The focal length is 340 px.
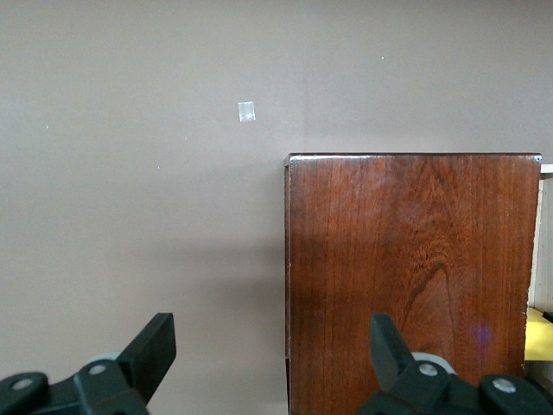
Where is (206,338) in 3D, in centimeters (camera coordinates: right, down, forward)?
(-12.4, 21.6, 56.8)

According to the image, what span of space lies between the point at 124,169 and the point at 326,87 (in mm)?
345

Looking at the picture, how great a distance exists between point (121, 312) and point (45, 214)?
0.20 meters

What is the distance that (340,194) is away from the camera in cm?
33.4

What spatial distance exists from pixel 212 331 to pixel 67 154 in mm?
372

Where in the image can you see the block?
(539, 334)

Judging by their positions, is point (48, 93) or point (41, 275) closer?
point (48, 93)

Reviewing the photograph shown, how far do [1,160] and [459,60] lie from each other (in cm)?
74.3

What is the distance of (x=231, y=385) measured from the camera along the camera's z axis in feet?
1.90

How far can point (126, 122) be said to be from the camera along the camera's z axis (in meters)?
0.52

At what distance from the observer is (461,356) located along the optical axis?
36.0 centimetres

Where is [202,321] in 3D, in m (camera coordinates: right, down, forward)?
(-0.129, 0.186, 0.564)

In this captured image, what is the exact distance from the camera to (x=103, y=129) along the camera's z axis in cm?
52.5

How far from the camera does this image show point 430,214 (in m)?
0.34

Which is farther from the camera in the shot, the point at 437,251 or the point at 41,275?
the point at 41,275

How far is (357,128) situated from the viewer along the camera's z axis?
1.750 feet

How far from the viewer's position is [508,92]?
53.1cm
